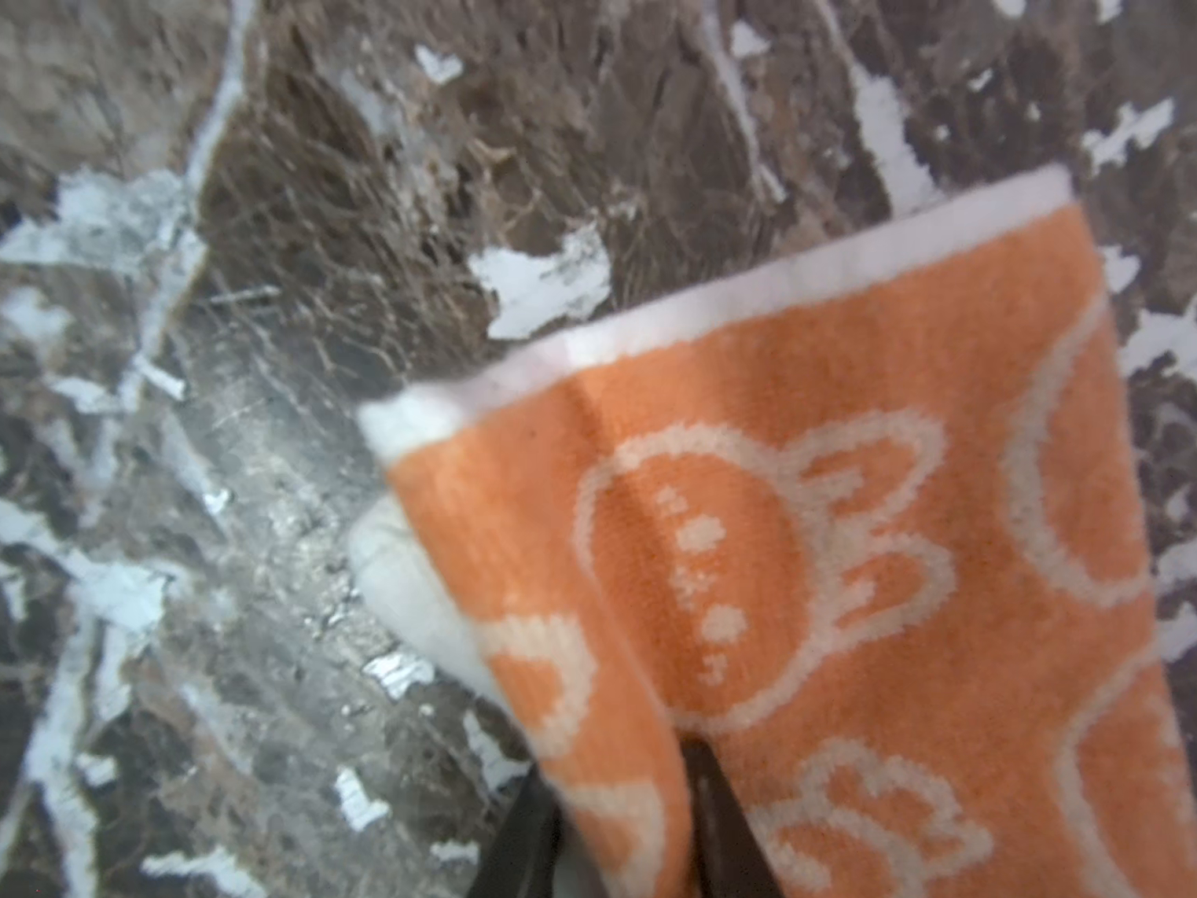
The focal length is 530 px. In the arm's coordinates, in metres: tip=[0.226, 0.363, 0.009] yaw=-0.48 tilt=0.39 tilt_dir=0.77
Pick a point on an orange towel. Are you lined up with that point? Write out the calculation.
Orange towel: pixel (776, 509)
Spot straight below the gripper: (617, 774)
Gap right in the image ~ 0.025 m
Gap up in the image ~ 0.046 m
Image right, in the arm's axes = (cos(yaw), sin(yaw)) = (cos(-0.48), sin(-0.48)) = (0.887, -0.462)
Image up, in the arm's axes = (-sin(yaw), cos(yaw)) = (0.462, 0.887)
Move = gap right * image right + gap up * image up = 0.025 * (0.887, -0.462) + 0.046 * (0.462, 0.887) = (0.043, 0.029) m
New position = tip + move = (0.226, 0.363) + (0.043, 0.029) = (0.269, 0.392) m
Length of the move = sqrt(0.043**2 + 0.029**2) = 0.052 m
Lined up (within 0.02 m)? 0.052 >= 0.02, so no
